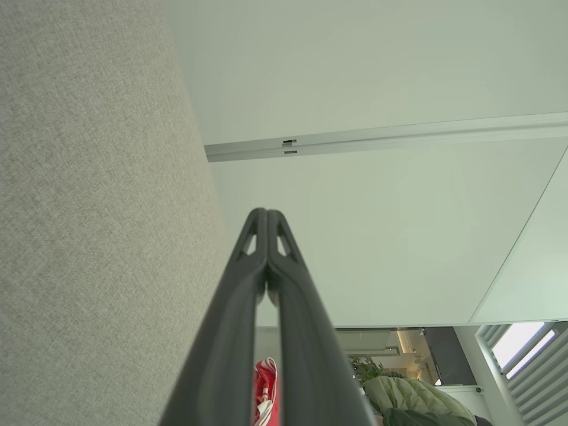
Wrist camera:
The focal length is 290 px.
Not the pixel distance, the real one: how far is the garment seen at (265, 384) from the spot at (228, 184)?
530 mm
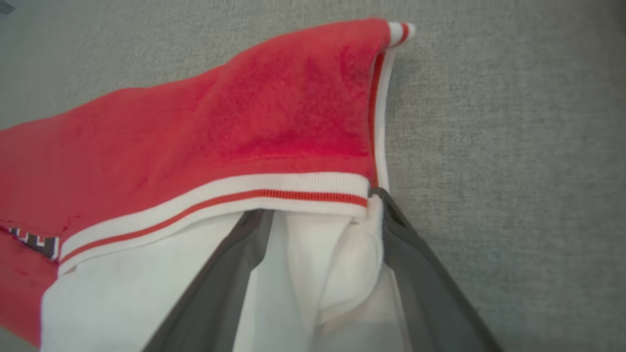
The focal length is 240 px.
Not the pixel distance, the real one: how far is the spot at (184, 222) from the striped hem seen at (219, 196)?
22 mm
